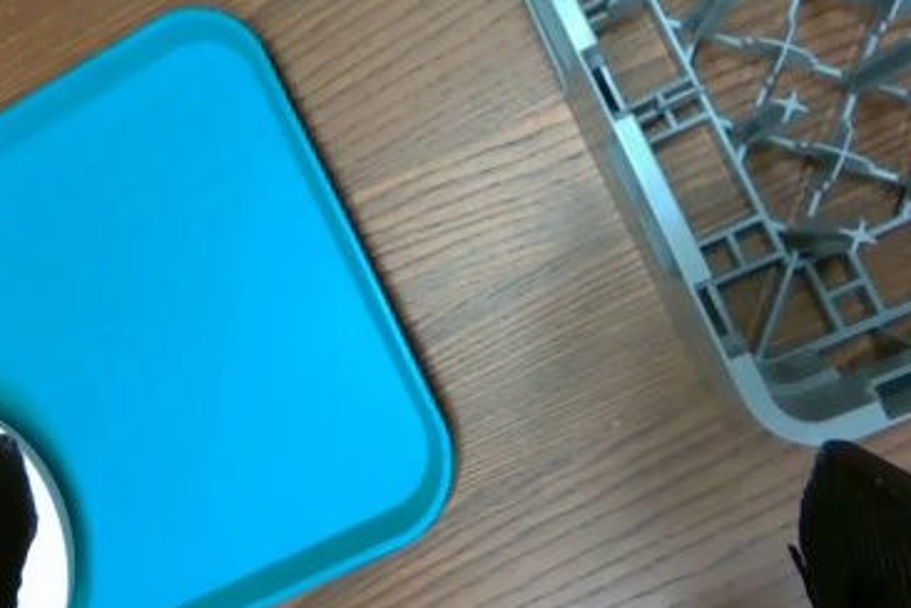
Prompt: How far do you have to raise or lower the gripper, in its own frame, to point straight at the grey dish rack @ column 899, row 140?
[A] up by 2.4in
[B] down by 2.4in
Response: B

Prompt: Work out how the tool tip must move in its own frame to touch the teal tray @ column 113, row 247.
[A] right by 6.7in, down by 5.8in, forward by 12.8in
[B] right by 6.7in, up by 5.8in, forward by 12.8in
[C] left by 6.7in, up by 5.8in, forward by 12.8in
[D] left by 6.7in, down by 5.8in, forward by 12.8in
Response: D

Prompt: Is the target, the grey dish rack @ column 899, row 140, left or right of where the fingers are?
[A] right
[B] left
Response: A

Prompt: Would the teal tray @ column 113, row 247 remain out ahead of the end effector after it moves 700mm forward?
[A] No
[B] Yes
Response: A

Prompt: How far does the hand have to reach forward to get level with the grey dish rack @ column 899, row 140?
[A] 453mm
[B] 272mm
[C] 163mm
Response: B

